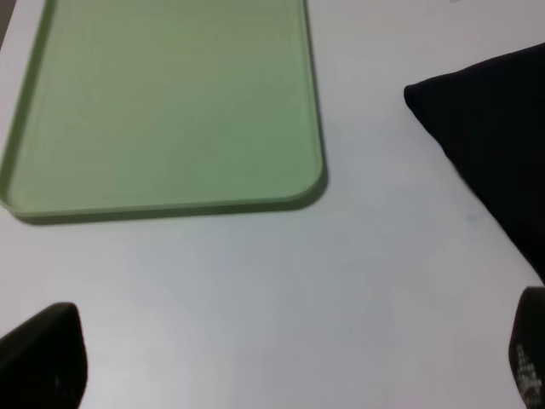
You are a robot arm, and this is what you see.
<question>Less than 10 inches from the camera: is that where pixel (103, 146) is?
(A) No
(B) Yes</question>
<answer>(A)</answer>
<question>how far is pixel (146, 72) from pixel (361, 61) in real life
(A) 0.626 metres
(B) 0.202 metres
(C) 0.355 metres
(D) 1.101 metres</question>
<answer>(B)</answer>
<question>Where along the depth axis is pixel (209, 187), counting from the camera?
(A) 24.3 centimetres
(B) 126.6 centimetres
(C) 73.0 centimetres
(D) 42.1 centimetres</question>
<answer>(D)</answer>
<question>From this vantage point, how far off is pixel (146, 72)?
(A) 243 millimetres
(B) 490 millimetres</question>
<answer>(B)</answer>
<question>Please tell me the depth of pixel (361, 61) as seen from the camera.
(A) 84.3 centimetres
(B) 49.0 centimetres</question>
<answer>(B)</answer>
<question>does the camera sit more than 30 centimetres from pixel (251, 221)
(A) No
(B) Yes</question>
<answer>(B)</answer>
